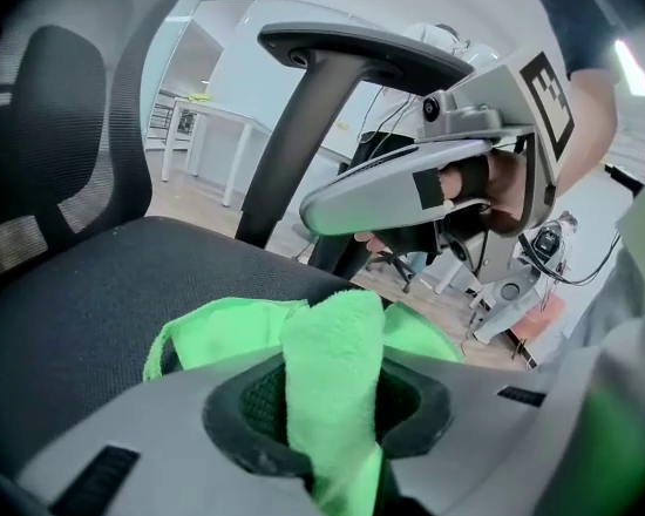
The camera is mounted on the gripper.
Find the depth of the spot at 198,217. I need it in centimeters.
Roughly 113.2cm.
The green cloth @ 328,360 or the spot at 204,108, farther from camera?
It would be the spot at 204,108.
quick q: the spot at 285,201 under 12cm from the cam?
no
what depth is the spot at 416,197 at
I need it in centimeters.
The spot at 416,197 sits about 8.0cm away.
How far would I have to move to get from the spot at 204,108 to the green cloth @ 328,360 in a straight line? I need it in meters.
My estimate is 1.865m.
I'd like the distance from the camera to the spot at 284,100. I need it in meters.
The depth is 1.525m.
